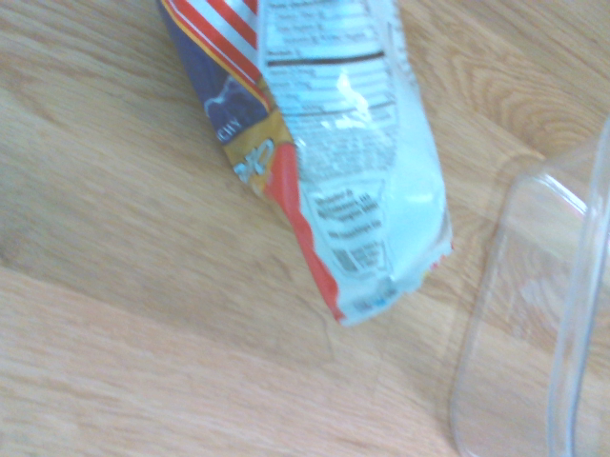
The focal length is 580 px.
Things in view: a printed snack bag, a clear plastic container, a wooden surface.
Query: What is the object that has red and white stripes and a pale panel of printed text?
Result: It is a snack bag.
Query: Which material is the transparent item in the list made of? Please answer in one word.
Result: Plastic
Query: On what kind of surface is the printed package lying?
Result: On a wooden surface.
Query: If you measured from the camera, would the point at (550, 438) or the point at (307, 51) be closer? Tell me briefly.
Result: The point at (307, 51), by the look of it.
